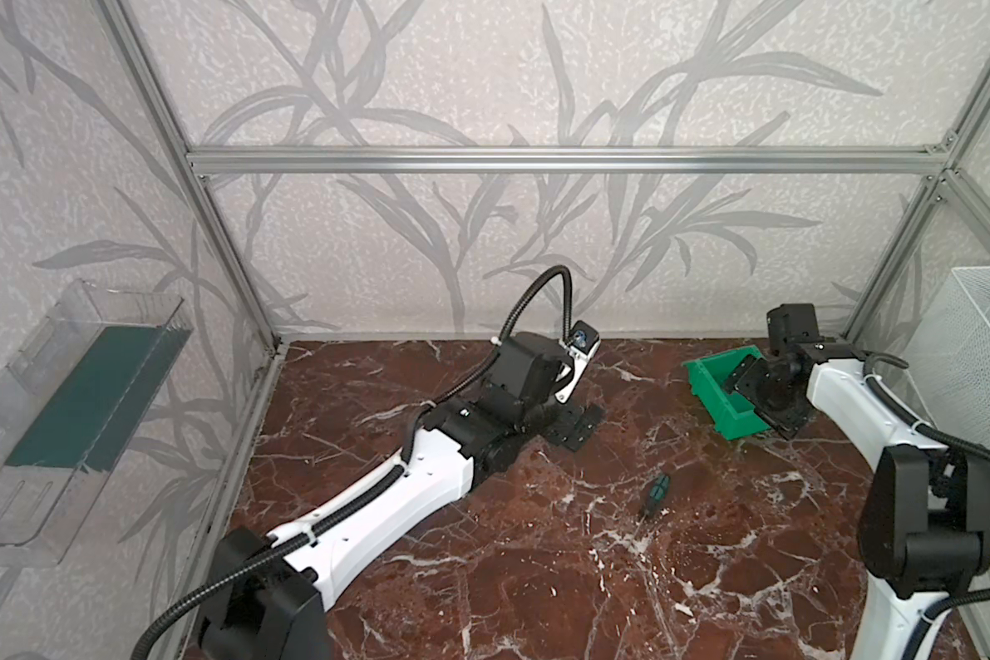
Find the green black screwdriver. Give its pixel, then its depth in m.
(662, 487), 0.997 m
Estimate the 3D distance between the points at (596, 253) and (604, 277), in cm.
6.0
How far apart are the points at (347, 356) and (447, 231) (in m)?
0.330
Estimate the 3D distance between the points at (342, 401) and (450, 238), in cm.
36.0
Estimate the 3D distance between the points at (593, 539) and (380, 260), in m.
0.630
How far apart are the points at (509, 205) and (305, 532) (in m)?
0.744
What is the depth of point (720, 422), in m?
1.060
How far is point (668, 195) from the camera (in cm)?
104.6
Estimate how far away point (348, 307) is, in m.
1.222
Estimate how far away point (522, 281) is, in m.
1.180
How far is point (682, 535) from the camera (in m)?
0.964
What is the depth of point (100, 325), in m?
0.801
